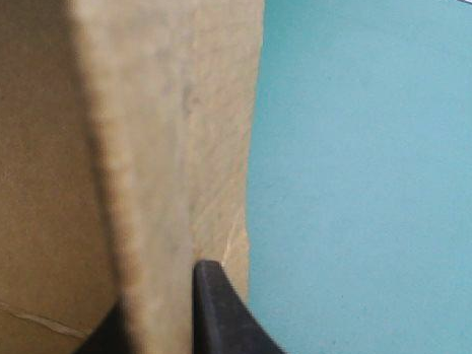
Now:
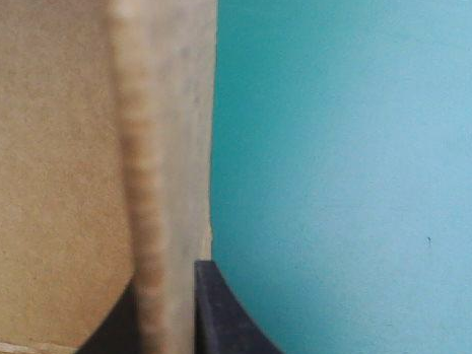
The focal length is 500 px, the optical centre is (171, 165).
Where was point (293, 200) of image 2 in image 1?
[345, 223]
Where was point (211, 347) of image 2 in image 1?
on the gripper
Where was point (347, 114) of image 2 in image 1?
[402, 134]
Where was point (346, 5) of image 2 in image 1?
[401, 15]
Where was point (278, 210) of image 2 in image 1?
[328, 233]
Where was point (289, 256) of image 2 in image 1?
[341, 285]
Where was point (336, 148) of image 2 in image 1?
[391, 171]
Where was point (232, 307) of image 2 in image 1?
on the gripper
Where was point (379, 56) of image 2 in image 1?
[435, 76]
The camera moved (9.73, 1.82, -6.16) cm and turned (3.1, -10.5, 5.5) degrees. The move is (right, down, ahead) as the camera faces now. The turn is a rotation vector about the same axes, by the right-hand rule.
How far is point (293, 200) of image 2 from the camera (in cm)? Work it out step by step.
Same point in image 1: (345, 223)
Lens distortion: small
Corrected for the turn = (345, 223) rotated by (-3.1, 10.5, -5.5) degrees = (465, 234)
Shift in x = 465 − 293 = 172 px
Pixels from centre = 465 − 171 = 294 px
Depth = (focal length × move right − pixels from centre × move ahead) / shift = (500 × 9.73 − 294 × (-6.16)) / 172 = (4865 − (-1811.04)) / 172 = 6676.04 / 172 = 38.8 cm
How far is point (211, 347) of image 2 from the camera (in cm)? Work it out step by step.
Same point in image 1: it moves with the camera, so can't triangulate
Estimated depth ≈ 8.2 cm
